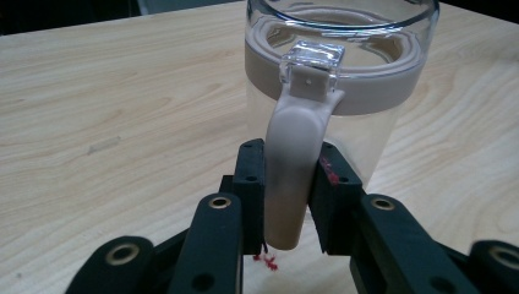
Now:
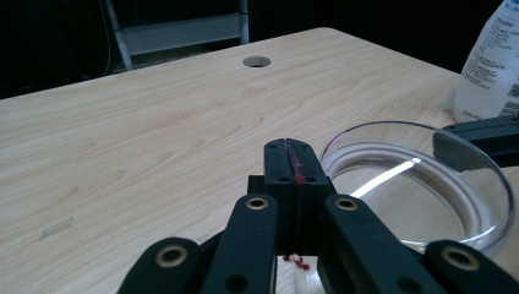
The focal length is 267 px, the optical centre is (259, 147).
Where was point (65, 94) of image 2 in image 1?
[100, 29]
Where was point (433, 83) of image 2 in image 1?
[503, 35]
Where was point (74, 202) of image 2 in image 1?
[119, 123]
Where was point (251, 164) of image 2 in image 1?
hidden
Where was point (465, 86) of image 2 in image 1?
out of view
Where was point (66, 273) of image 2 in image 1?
[118, 187]
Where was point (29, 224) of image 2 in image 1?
[75, 140]
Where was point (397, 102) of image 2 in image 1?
[462, 51]
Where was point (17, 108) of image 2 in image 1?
[52, 39]
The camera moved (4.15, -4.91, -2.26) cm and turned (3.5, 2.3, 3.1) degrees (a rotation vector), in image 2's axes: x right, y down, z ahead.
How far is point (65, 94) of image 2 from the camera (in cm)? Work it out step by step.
Match in image 1: (100, 29)
Lens distortion: small
Corrected for the turn = (100, 29) rotated by (-3.5, -2.3, -3.1) degrees = (83, 54)
Parallax in y = 54 − 94 = -40 px
Pixels from centre = 54 − 147 = -93 px
Depth = (focal length × move down − pixels from centre × move ahead) ÷ parallax = (267 × (-4.91) − (-93) × (-2.26)) ÷ (-40) = (-1310.97 − 210.18) ÷ (-40) = -1521.15 ÷ (-40) = 38.0 cm
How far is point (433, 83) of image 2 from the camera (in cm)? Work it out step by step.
Match in image 1: (503, 35)
Lens distortion: small
Corrected for the turn = (503, 35) rotated by (-3.5, -2.3, -3.1) degrees = (473, 45)
Parallax in x = 473 − 433 = 40 px
Pixels from centre = 473 − 259 = 214 px
Depth = (focal length × move right − pixels from centre × move ahead) ÷ parallax = (267 × 4.15 − 214 × (-2.26)) ÷ 40 = (1108.05 − (-483.64)) ÷ 40 = 1591.69 ÷ 40 = 39.8 cm
